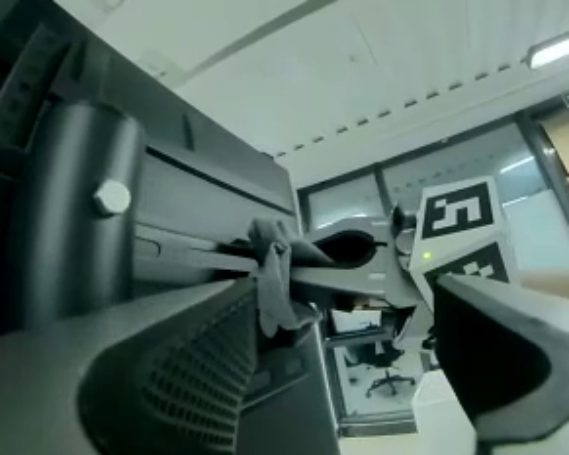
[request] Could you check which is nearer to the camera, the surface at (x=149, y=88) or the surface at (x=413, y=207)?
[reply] the surface at (x=413, y=207)
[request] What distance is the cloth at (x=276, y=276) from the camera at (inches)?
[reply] 9.8 inches
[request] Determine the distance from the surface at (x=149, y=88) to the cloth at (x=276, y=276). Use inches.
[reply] 10.8 inches
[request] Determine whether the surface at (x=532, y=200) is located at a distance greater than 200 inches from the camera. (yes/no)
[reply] no
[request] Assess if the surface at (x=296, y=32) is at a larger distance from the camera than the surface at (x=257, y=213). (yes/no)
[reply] yes
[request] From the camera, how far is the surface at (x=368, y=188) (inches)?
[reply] 125.9 inches
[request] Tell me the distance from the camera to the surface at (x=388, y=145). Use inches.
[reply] 110.5 inches
